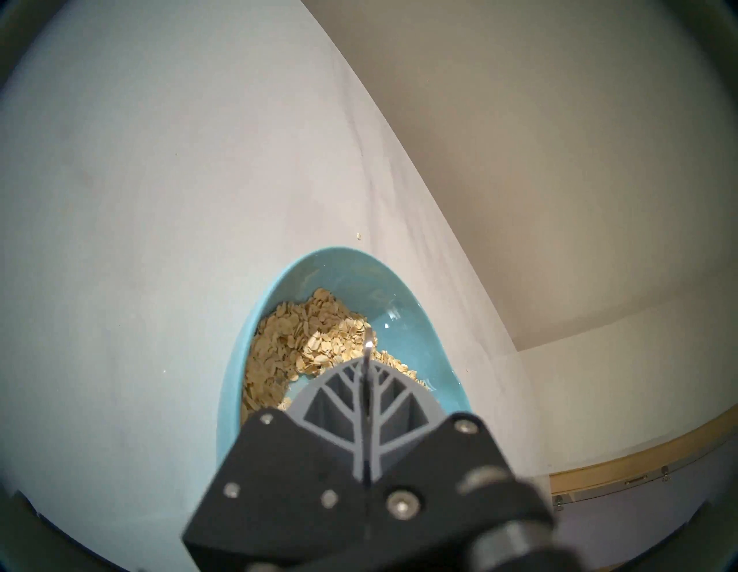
Along the viewing direction, how far away is the flakes @ (303, 339)? Answer in a sentence.
Answer:
From the viewpoint of this photo, the flakes @ (303, 339) are 16.2 centimeters away.
how far is it the flakes @ (303, 339) to pixel (321, 541)
Tell me briefly.
Answer:
Straight-line distance, the flakes @ (303, 339) to pixel (321, 541): 12.4 centimeters.
Need the closer of pixel (297, 338) and pixel (143, 334) to the camera. Answer in a sentence.
Answer:
Between pixel (143, 334) and pixel (297, 338), the nearer to the camera turns out to be pixel (143, 334).
